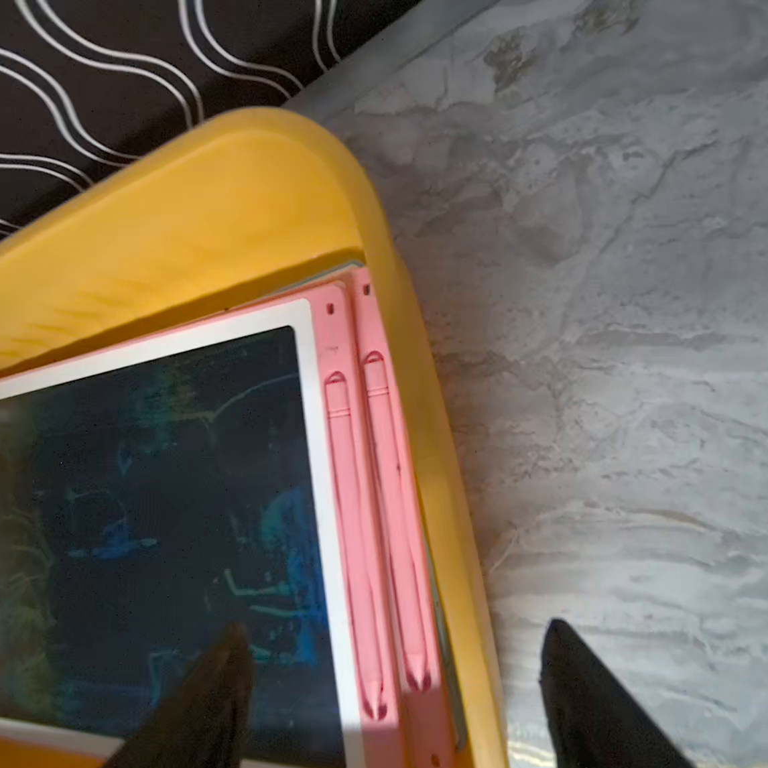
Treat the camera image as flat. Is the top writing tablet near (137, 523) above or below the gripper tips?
above

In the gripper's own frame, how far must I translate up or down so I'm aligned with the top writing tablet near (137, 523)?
down by 5.6cm

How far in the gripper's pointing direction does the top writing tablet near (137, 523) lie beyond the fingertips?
10.0cm

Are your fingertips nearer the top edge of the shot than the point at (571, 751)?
yes

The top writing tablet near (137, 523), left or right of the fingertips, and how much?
left by 12.5cm

